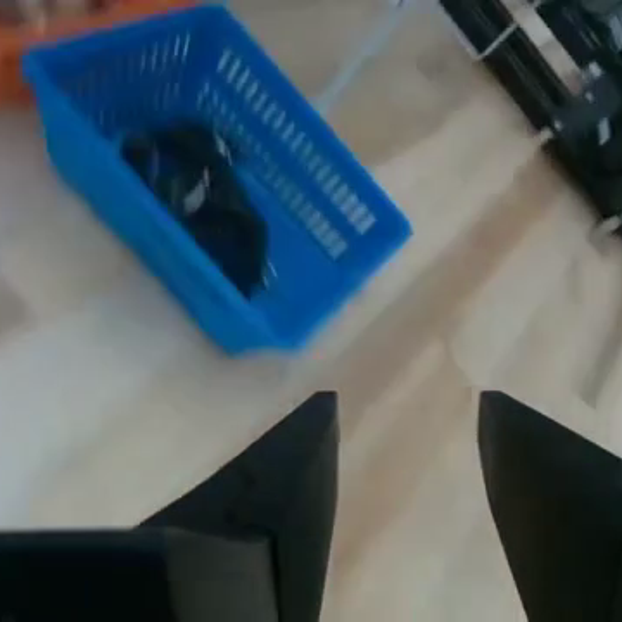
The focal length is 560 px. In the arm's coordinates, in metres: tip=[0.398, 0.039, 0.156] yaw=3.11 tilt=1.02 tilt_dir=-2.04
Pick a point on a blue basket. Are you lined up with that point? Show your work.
Blue basket: at (159, 71)
Spot straight below the gripper: (166, 533)
Error right in the image ≈ -0.052 m
Error up in the image ≈ 0.206 m
Image right, in the arm's axes = (cos(yaw), sin(yaw)) = (cos(3.11), sin(3.11)) = (-1.000, 0.032)
Image up, in the arm's axes = (-sin(yaw), cos(yaw)) = (-0.032, -1.000)
Move = error right × image right + error up × image up = -0.052 × (-1.000, 0.032) + 0.206 × (-0.032, -1.000) = (0.045, -0.208) m
New position = tip + move = (0.398, 0.039) + (0.045, -0.208) = (0.443, -0.169) m
Distance to move = √(0.045² + (-0.208)²) = 0.213 m
Lined up (within 0.02 m)? 0.213 ≥ 0.02, so no
